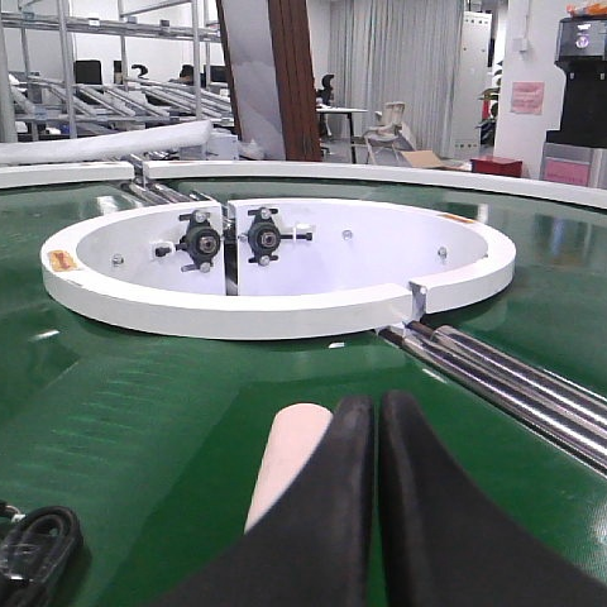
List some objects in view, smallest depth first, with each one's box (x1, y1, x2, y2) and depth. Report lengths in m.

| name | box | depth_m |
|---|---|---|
| black clamp | [176, 210, 221, 272] | 1.050 |
| black clamp | [247, 206, 312, 266] | 1.124 |

